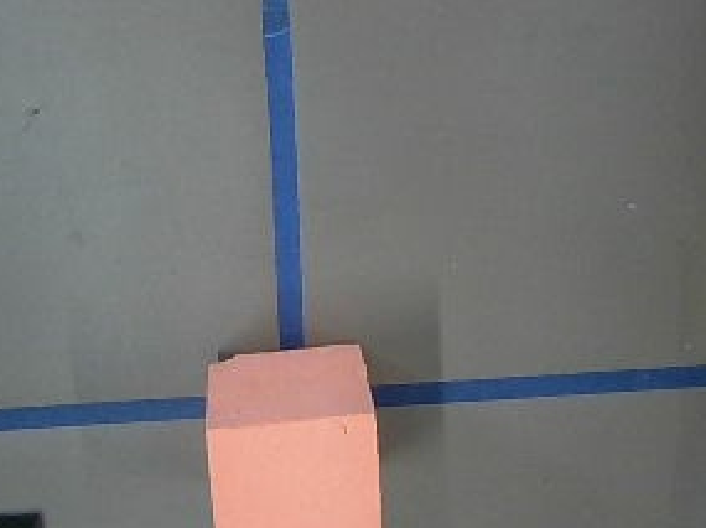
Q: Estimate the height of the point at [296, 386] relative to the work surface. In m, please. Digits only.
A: 0.035
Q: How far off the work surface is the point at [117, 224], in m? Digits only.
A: 0.000
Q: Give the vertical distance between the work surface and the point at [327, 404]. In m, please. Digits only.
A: 0.050
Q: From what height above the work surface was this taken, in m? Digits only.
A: 0.425
